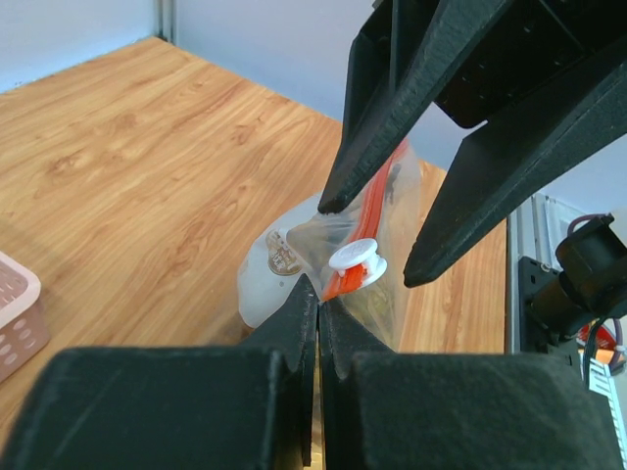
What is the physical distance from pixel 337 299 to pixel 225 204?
0.381 m

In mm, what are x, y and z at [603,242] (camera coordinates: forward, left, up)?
(382, -287, -4)

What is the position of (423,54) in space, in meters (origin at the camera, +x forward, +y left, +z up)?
(0.094, -0.026, 0.045)

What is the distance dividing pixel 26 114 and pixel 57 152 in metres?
0.087

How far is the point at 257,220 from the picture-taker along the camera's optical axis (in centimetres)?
47.0

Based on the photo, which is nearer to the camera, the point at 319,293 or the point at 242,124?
the point at 319,293

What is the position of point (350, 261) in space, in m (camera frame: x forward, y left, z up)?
(0.108, -0.009, -0.007)

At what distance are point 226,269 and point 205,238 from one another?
49 mm

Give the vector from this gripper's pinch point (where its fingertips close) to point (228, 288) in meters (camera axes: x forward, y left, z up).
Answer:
(0.246, 0.093, -0.033)

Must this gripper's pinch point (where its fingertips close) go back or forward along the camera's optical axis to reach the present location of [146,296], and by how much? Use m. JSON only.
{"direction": "forward", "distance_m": 0.215}

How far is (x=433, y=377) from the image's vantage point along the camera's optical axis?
0.033m

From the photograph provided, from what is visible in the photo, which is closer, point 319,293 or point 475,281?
point 319,293

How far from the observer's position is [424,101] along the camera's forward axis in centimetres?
9.7

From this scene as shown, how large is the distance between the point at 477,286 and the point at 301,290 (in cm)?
43.1

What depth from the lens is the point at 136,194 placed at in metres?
0.445

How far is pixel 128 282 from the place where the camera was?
369 millimetres

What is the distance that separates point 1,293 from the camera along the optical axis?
30.0cm

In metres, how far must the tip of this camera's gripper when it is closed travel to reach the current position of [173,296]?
0.267

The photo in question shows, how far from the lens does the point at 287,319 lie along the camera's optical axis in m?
0.099

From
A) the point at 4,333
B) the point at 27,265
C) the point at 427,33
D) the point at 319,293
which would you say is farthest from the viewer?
the point at 27,265

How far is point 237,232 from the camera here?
17.68 inches

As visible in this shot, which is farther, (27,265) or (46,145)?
(46,145)

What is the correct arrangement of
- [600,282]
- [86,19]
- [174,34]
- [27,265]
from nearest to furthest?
[27,265]
[600,282]
[86,19]
[174,34]

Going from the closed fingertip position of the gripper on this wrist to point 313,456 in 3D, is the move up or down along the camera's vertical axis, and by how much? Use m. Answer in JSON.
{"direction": "down", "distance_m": 0.034}

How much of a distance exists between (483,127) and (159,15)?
79.4cm

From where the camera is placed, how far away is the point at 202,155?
523 millimetres

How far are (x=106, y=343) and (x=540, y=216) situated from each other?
66.5 cm
